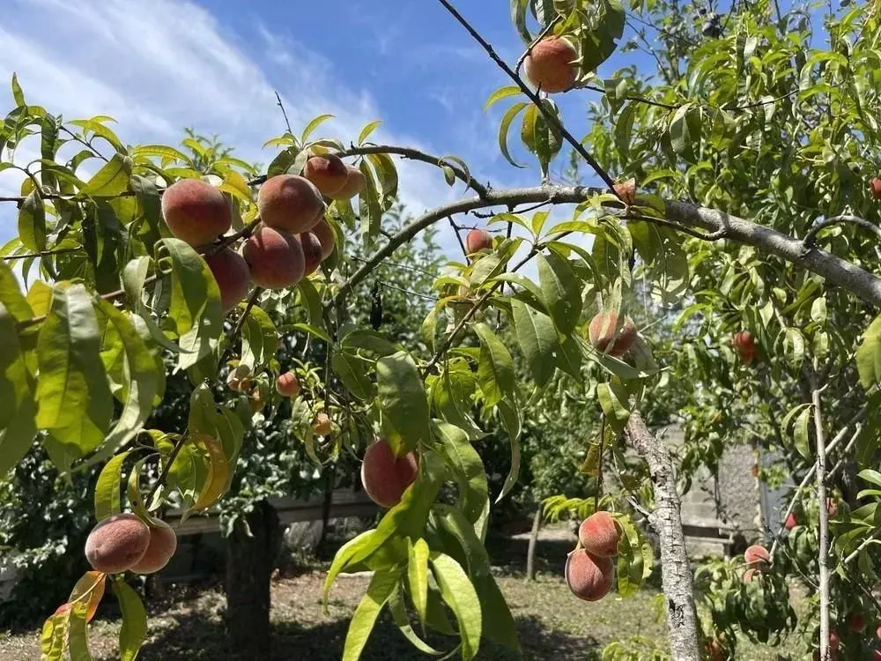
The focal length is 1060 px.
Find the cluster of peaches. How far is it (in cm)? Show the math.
Pixel: (275, 231)
Edge pixels: (178, 238), (363, 187)
Apparent size = √((363 − 178)² + (238 − 187)²) = 192 px
True size ≈ 17.2 cm
Depth = focal length × true size / apparent size = 1060 × 17.2 / 192 = 95.0 cm
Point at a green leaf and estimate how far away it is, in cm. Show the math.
Pixel: (72, 376)
Edge pixels: (69, 285), (69, 466)
Apparent size = 466 − 285 = 181 px
True size ≈ 12.2 cm
Depth = focal length × true size / apparent size = 1060 × 12.2 / 181 = 71.4 cm
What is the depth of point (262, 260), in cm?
93.3
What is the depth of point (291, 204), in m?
0.961
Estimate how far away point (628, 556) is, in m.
1.307
